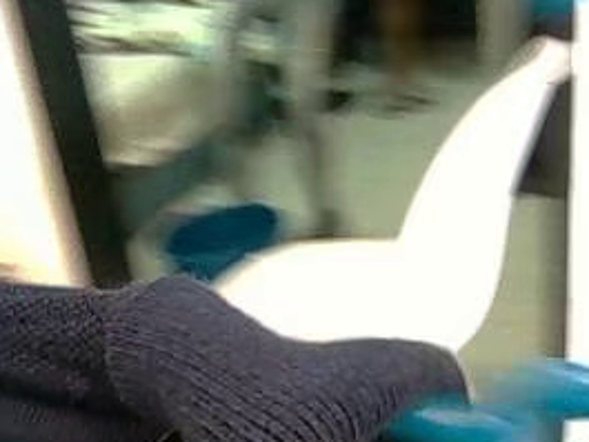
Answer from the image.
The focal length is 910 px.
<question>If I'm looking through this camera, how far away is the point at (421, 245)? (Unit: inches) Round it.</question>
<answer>40</answer>
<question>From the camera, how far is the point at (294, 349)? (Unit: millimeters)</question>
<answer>92</answer>
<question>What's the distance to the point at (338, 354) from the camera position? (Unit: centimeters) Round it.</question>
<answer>9</answer>
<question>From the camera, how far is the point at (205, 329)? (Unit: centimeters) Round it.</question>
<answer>9</answer>
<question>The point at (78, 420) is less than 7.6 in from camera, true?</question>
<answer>Yes</answer>
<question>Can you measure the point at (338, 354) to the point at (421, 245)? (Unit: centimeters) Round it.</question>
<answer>93</answer>
